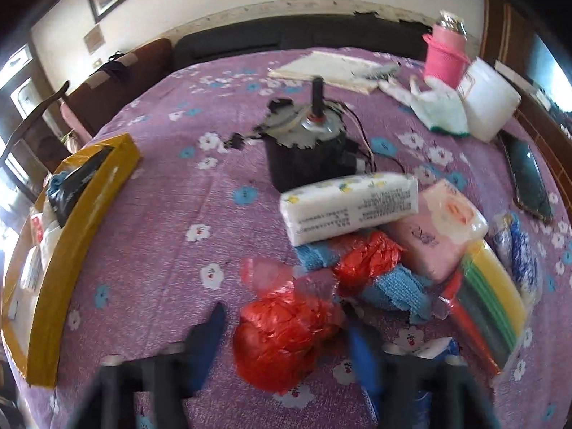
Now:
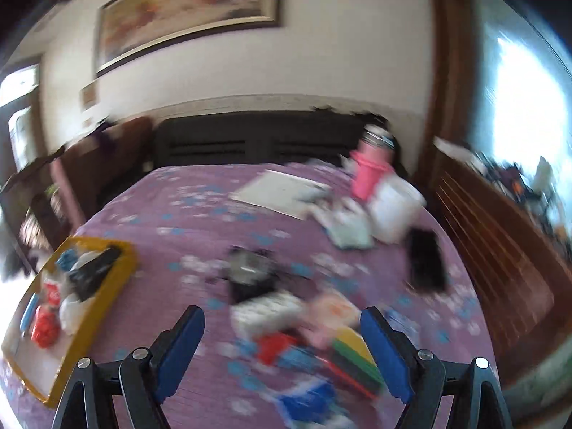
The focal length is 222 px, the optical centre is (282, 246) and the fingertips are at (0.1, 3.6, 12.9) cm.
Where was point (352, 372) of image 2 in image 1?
[485, 327]
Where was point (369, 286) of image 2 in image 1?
[478, 185]
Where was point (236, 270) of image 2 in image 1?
[286, 129]
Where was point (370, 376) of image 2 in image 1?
[506, 342]
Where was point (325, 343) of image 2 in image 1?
[448, 266]
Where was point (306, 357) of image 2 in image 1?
[416, 293]
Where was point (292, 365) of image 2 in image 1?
[393, 308]
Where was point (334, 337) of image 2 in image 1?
[466, 258]
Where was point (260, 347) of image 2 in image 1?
[333, 262]
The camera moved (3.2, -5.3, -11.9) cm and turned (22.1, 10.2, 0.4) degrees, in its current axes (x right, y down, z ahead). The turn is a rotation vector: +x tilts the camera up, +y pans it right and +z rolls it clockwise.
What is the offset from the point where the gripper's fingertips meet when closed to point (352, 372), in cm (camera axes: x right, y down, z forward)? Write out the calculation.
In image 1: (485, 327)
Lens distortion: too large to triangulate
Depth ≈ 19.3 cm
Right of the camera ≈ 7.2 cm
Down from the camera ≈ 12.9 cm
From the fingertips = (right, down, depth) - fingertips = (7.2, 12.9, 19.3) - (0.1, 3.6, 12.9) = (7.1, 9.3, 6.4) cm
Would closing now pinch that exact spot? no
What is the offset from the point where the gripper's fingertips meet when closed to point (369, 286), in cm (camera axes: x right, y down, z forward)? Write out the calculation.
In image 1: (478, 185)
Lens distortion: too large to triangulate
Depth ≈ 31.2 cm
Right of the camera ≈ 13.2 cm
Down from the camera ≈ 5.9 cm
From the fingertips = (right, down, depth) - fingertips = (13.2, 5.9, 31.2) - (0.1, 3.6, 12.9) = (13.1, 2.3, 18.3) cm
Would closing now pinch that exact spot? no
